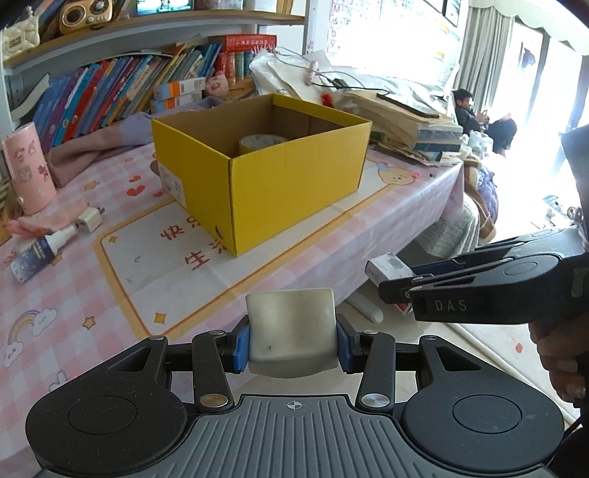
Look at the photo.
[request] In this image, which is closer: the spot at (316, 260) or the spot at (267, 306)? Reply in plain English.
[reply] Of the spot at (316, 260) and the spot at (267, 306), the one in front from the camera's view is the spot at (267, 306).
[request] The spot at (332, 192) — depth? Reply in plain English.
[reply] The estimated depth of the spot at (332, 192) from the camera is 37.0 centimeters.
[request] Distance from camera: which is greater, the spot at (472, 278) or the spot at (270, 121)? Reply in plain English.
[reply] For the spot at (472, 278) versus the spot at (270, 121), the deeper object is the spot at (270, 121).
[request] If I'm looking through this camera, how far away is the spot at (149, 195)? Reply in plain English.
[reply] From the lens, the spot at (149, 195) is about 37.9 centimeters away.
[request] Where along the depth axis is the spot at (177, 161), counting from the camera? Reply in plain English.
[reply] The spot at (177, 161) lies at roughly 30.6 centimeters from the camera.
